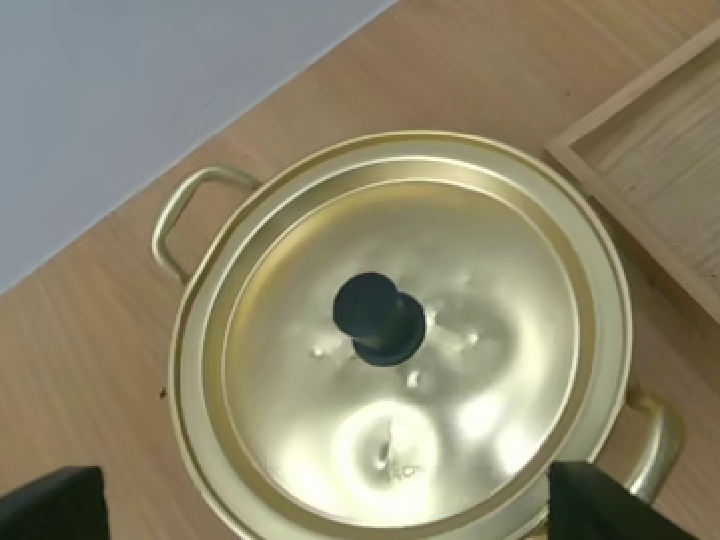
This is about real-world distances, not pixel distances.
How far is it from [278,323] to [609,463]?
0.143 metres

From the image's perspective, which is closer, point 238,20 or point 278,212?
point 278,212

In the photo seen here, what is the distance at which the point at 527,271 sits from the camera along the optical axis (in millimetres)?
273

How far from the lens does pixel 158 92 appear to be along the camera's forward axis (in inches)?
16.00

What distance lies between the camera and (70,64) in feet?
1.214

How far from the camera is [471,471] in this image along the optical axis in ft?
0.822

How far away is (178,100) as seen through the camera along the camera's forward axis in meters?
0.416

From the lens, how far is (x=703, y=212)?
325mm

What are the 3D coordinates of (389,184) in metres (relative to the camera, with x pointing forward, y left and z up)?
(0.311, -0.012, 0.034)

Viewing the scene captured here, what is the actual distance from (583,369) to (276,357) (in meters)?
0.111

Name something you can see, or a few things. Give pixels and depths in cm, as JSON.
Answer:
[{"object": "lid", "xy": [437, 405], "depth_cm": 26.0}, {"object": "black knob", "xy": [377, 317], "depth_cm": 25.1}]

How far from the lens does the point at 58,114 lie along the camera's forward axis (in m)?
0.385

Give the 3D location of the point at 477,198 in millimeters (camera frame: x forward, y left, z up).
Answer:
(295, -45, 27)

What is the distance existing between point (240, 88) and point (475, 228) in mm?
199

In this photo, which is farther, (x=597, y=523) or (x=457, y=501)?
(x=457, y=501)

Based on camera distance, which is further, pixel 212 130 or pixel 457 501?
pixel 212 130

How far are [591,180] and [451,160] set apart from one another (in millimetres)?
73

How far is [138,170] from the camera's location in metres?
0.435
